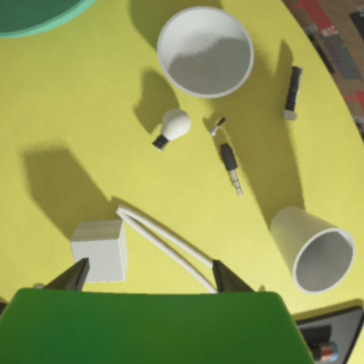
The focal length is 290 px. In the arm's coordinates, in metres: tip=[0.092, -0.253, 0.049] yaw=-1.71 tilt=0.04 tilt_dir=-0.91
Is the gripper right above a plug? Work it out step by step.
Plug: at (231, 165)
Spot straight below the gripper: (150, 191)
Offset right in the image: about 0.078 m
Offset up in the image: about 0.031 m
Image right, in the arm's axes = (cos(yaw), sin(yaw)) = (cos(-1.71), sin(-1.71)) = (-0.139, -0.990)
Image up, in the arm's axes = (-sin(yaw), cos(yaw)) = (0.990, -0.139)
Move = offset right * image right + offset up * image up = 0.078 * (-0.139, -0.990) + 0.031 * (0.990, -0.139) = (0.020, -0.082) m
New position = tip + move = (0.092, -0.253) + (0.020, -0.082) = (0.112, -0.335) m
Distance to move = sqrt(0.020^2 + (-0.082)^2) = 0.084 m
Lined up (within 0.02 m)? 0.084 >= 0.02, so no
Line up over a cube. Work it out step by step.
Cube: at (102, 249)
Spot straight below the gripper: (150, 191)
Offset right in the image: about -0.046 m
Offset up in the image: about -0.043 m
Image right, in the arm's axes = (cos(yaw), sin(yaw)) = (cos(-1.71), sin(-1.71)) = (-0.139, -0.990)
Image up, in the arm's axes = (-sin(yaw), cos(yaw)) = (0.990, -0.139)
Move = offset right * image right + offset up * image up = -0.046 * (-0.139, -0.990) + (-0.043) * (0.990, -0.139) = (-0.036, 0.052) m
New position = tip + move = (0.092, -0.253) + (-0.036, 0.052) = (0.056, -0.201) m
Distance to move = sqrt((-0.036)^2 + 0.052^2) = 0.063 m
Lined up before moving (within 0.02 m)? 0.063 >= 0.02, so no
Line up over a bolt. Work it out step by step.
Bolt: at (216, 126)
Spot straight below the gripper: (150, 191)
Offset right in the image: about 0.063 m
Offset up in the image: about 0.067 m
Image right, in the arm's axes = (cos(yaw), sin(yaw)) = (cos(-1.71), sin(-1.71)) = (-0.139, -0.990)
Image up, in the arm's axes = (-sin(yaw), cos(yaw)) = (0.990, -0.139)
Move = offset right * image right + offset up * image up = 0.063 * (-0.139, -0.990) + 0.067 * (0.990, -0.139) = (0.058, -0.072) m
New position = tip + move = (0.092, -0.253) + (0.058, -0.072) = (0.150, -0.325) m
Distance to move = sqrt(0.058^2 + (-0.072)^2) = 0.092 m
Lined up before moving (within 0.02 m)? 0.092 >= 0.02, so no
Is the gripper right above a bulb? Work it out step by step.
Bulb: at (172, 127)
Spot straight below the gripper: (150, 191)
Offset right in the image: about 0.019 m
Offset up in the image: about 0.066 m
Image right, in the arm's axes = (cos(yaw), sin(yaw)) = (cos(-1.71), sin(-1.71)) = (-0.139, -0.990)
Image up, in the arm's axes = (-sin(yaw), cos(yaw)) = (0.990, -0.139)
Move = offset right * image right + offset up * image up = 0.019 * (-0.139, -0.990) + 0.066 * (0.990, -0.139) = (0.063, -0.028) m
New position = tip + move = (0.092, -0.253) + (0.063, -0.028) = (0.155, -0.281) m
Distance to move = sqrt(0.063^2 + (-0.028)^2) = 0.069 m
Lined up (within 0.02 m)? 0.069 >= 0.02, so no
